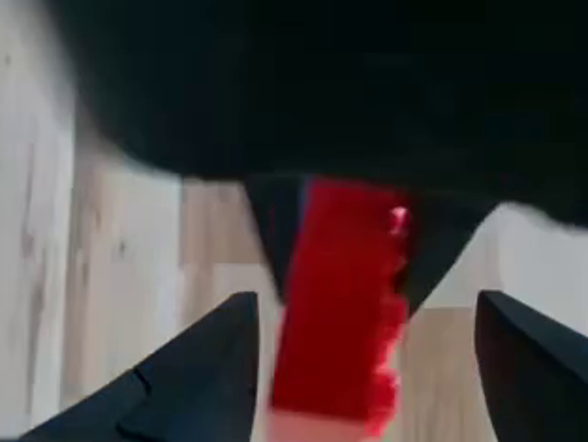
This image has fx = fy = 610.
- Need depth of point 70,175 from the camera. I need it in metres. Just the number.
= 0.256
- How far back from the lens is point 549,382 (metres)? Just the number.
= 0.078
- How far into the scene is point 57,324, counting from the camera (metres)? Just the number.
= 0.244
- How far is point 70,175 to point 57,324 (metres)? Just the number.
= 0.061
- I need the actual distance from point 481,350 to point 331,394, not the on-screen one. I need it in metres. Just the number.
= 0.026
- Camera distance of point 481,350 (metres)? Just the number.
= 0.101
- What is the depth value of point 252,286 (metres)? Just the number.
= 0.250
